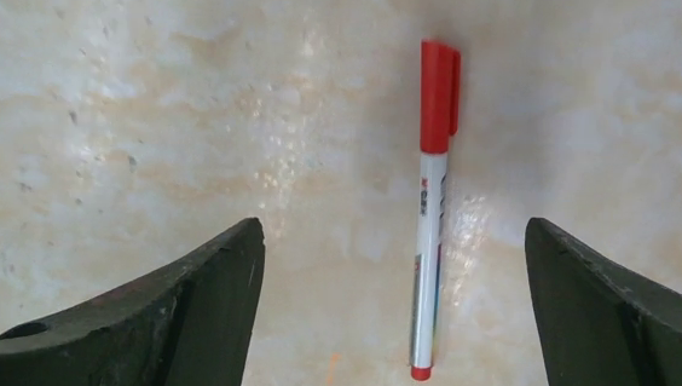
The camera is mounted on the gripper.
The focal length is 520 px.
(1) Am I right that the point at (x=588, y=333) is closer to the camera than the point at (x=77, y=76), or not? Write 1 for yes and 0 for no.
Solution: 1
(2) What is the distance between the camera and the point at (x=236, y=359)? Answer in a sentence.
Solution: Its depth is about 5.2 inches.
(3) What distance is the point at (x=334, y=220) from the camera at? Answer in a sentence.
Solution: That's 8.8 inches.
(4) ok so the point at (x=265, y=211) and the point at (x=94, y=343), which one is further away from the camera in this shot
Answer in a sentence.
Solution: My answer is the point at (x=265, y=211).
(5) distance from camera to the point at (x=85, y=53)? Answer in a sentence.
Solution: The depth is 8.7 inches.
